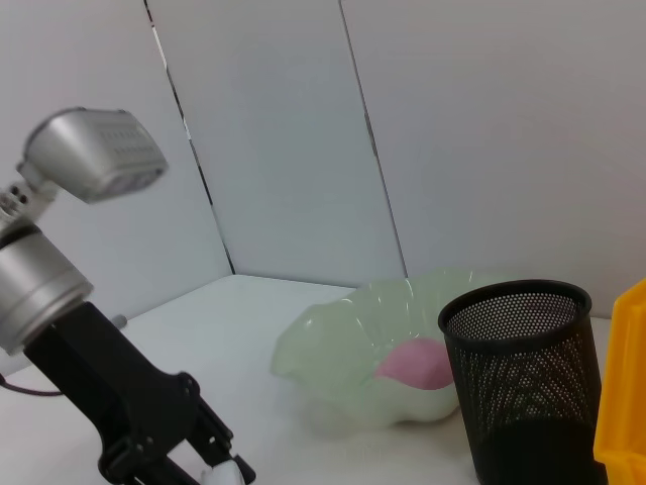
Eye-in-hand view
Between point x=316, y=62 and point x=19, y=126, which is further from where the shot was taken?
point x=19, y=126
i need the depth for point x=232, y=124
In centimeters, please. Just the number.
86.6
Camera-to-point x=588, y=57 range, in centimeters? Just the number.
48.3
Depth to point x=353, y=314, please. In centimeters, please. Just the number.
58.4
